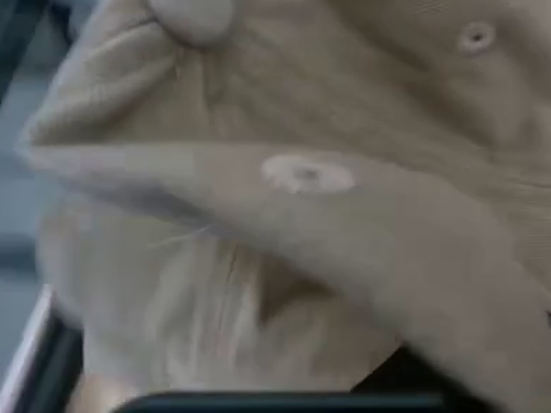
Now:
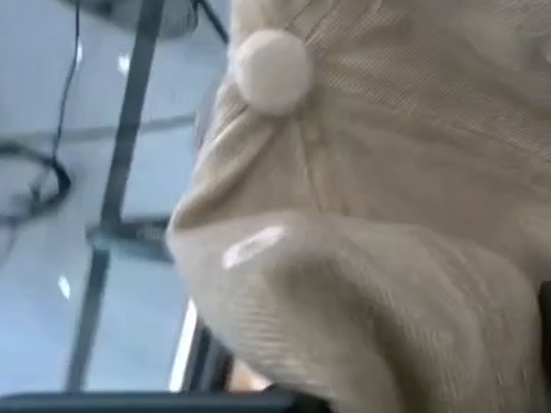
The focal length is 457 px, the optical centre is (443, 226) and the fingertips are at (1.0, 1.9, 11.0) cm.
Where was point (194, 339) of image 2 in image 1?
[32, 347]
